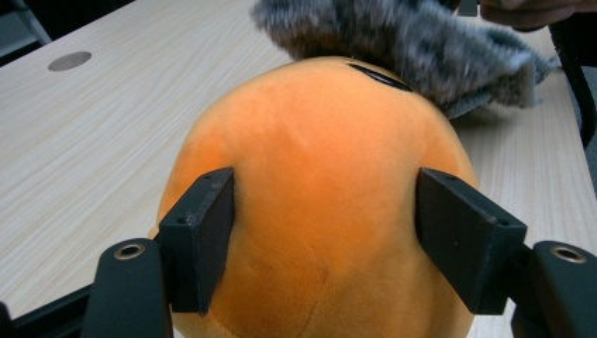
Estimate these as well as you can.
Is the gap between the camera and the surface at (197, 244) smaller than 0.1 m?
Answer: Yes
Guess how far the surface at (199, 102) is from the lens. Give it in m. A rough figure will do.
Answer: It's roughly 0.28 m from the lens.
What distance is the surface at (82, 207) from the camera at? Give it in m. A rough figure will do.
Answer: The depth is 0.21 m.
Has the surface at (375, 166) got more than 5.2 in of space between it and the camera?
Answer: No
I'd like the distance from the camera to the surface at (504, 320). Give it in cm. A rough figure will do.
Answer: About 13 cm from the camera.
